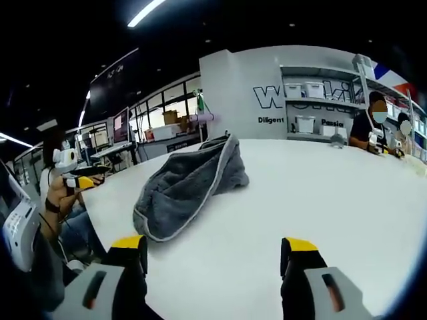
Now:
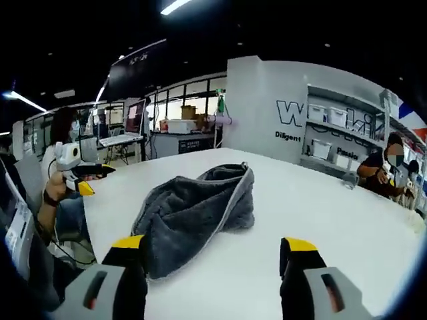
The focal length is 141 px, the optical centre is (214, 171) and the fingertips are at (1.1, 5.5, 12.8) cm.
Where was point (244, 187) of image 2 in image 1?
[230, 148]
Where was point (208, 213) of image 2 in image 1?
[203, 177]
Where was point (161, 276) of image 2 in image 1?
[165, 236]
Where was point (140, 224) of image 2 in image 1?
[141, 201]
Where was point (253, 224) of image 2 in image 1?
[249, 182]
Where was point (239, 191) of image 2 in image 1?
[227, 152]
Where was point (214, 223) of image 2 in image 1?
[210, 184]
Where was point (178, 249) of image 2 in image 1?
[179, 212]
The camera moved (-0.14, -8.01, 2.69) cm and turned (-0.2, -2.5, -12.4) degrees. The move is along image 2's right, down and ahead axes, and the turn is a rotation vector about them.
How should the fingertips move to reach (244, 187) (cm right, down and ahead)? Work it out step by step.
Match in image 1: (230, 148)
Lens distortion: small
Without the rotation = (230, 148) rotated by (0.2, 2.5, 12.4) degrees = (241, 152)
Disparity in y = 152 - 187 = -35 px
Pixels from centre = 152 - 171 = -19 px
Depth = (focal length · move down - pixels from centre · move ahead) / disparity = (141 · (-8.01) - (-19) · 2.69) / (-35) = (-1129.41 - (-51.11)) / (-35) = -1078.3 / (-35) = 30.8 cm
Right of the camera = (x - centre x) · depth / focal length = (244 - 214) · 30.8 / 141 = 6.6 cm
Down from the camera = (y - centre y) · depth / focal length = (187 - 171) · 30.8 / 141 = 3.5 cm
Offset = (right, down, depth) - fingertips = (6.6, 3.5, 30.8) - (1.1, 5.5, 12.8) = (5.5, -2.0, 18.0) cm
Would closing now pinch that exact spot? no
